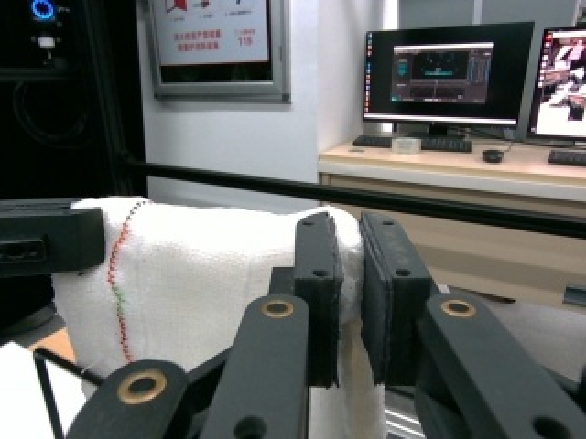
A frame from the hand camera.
- Does the towel at (206,275) lie beyond 0.1 meters of the camera? Yes or no?
- yes
- Depth of the spot at (57,37) from the viewer (meters)? Tell me briefly.
- The depth is 1.35 meters.
- camera to the desk at (510,172) distance pls
(Unit: meters) Tell me briefly.
- That's 1.12 meters.
- How far into the scene is the spot at (24,134), counting from the camera (meters)? Tell me briefly.
- 1.38 meters from the camera.
- What's the camera depth reading for the spot at (21,97) (meters)? Tell me briefly.
- I'd estimate 1.35 meters.
- How far from the camera would you say the spot at (361,147) is (meters)? Tell me briefly.
- It's about 1.51 meters away.
